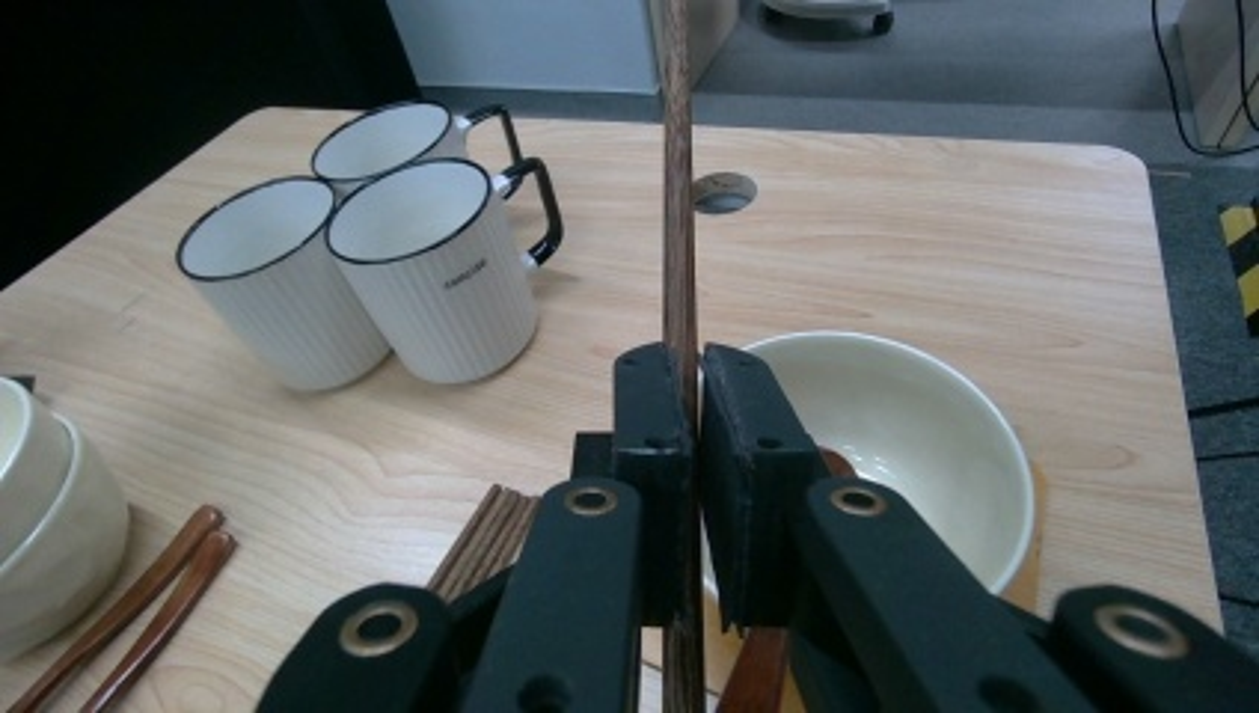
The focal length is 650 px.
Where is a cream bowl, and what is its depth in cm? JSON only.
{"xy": [889, 408], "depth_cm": 25.6}
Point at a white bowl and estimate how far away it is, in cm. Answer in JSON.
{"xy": [57, 571], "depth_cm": 27.8}
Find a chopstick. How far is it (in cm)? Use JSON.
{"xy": [203, 524], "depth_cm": 32.4}
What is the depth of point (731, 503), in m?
0.081
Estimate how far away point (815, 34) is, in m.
1.852
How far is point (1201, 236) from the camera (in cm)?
111.9
